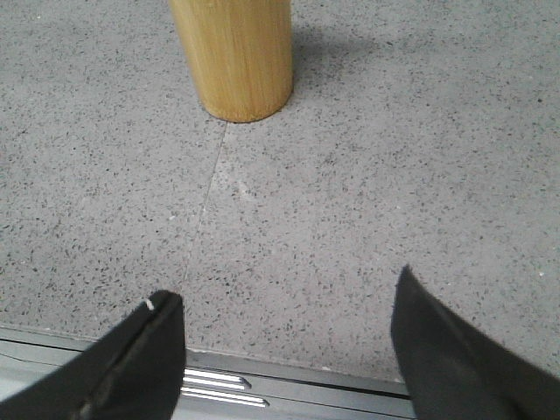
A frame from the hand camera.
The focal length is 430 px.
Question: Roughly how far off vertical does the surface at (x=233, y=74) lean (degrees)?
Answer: 0

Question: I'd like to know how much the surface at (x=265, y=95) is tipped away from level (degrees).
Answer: 89

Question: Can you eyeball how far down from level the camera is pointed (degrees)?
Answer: 61

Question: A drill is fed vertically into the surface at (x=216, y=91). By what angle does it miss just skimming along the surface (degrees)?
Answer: 1

